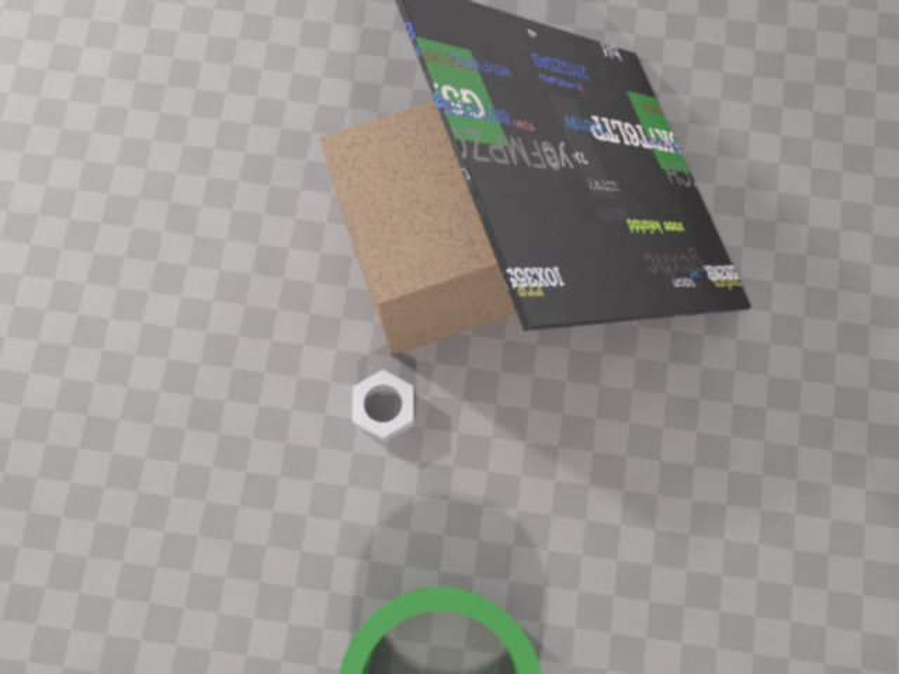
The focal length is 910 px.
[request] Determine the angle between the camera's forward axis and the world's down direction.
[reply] 14°
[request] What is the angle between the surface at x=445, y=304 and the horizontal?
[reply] 90°
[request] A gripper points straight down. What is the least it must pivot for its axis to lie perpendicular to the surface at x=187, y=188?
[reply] 0°
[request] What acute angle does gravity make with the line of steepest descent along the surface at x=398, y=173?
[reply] 90°
